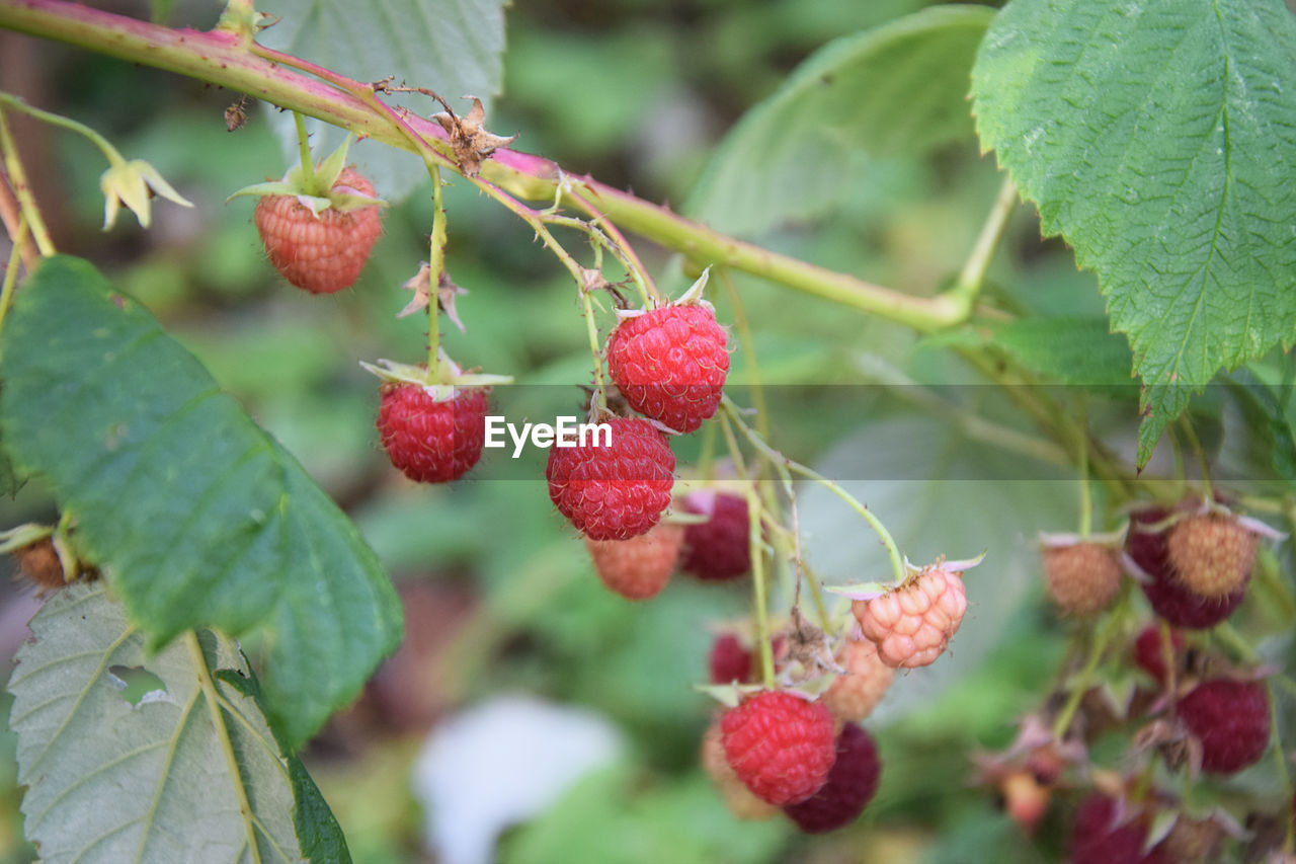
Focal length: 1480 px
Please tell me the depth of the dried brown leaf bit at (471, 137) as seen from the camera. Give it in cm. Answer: 18.9 cm
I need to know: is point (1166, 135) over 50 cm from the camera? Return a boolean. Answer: false
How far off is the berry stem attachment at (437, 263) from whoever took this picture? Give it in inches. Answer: 7.6 in
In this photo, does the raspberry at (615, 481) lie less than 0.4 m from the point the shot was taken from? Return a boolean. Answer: true
